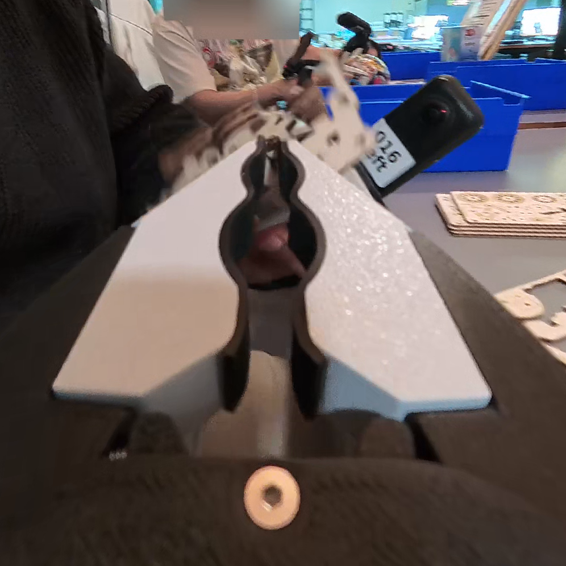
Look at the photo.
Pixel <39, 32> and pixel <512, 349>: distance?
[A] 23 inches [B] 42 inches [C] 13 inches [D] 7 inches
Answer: C
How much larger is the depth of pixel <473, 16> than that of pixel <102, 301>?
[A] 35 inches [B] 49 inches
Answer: B
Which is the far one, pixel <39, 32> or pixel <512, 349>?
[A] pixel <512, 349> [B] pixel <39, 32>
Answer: B
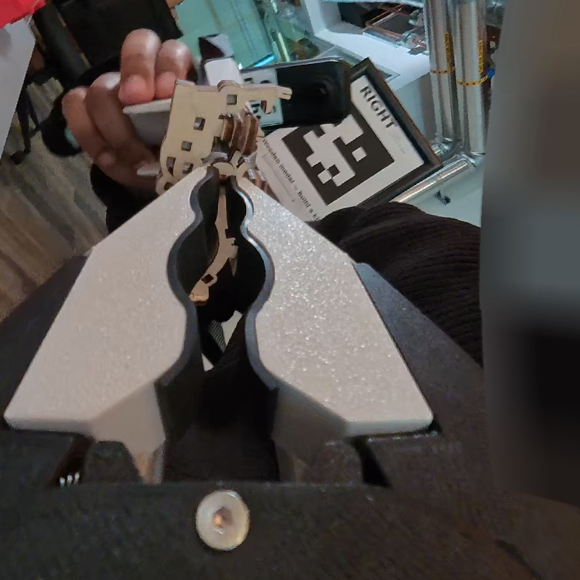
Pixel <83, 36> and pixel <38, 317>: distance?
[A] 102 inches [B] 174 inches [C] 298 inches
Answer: A
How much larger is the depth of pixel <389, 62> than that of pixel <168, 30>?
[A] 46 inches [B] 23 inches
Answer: A
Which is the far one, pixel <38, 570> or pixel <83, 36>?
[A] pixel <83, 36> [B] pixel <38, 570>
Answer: A
